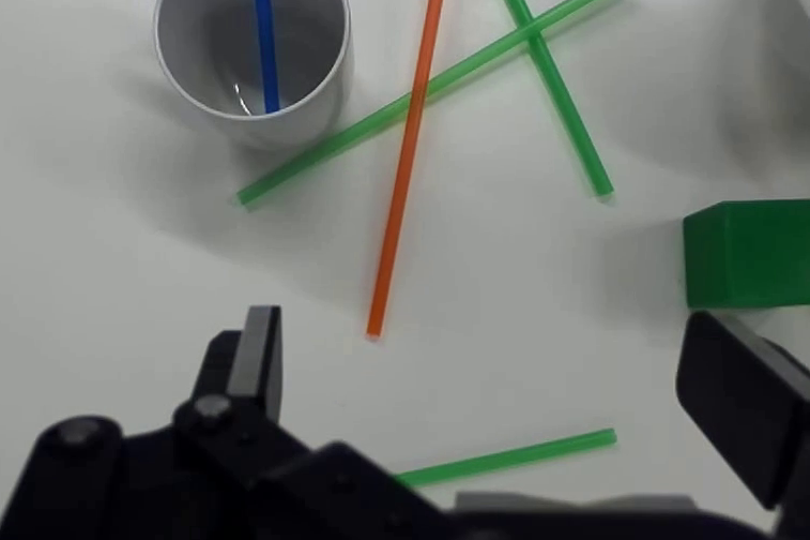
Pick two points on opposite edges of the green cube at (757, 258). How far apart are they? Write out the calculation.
Real size ≈ 5.1 cm
Opposite edges: (755, 201), (760, 308)
Size in pixels = sqrt((760 - 755)^2 + (308 - 201)^2) = 107 px
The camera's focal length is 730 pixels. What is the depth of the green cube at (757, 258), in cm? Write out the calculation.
Depth = focal length * real size / size in pixels = 730 * 5.1 / 107 = 34.8 cm
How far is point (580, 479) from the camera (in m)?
0.39
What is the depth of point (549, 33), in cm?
41.6
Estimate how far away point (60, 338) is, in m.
0.43
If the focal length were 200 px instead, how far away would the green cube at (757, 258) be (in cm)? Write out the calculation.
Depth = focal length * real size / size in pixels = 200 * 5.1 / 107 = 9.5 cm
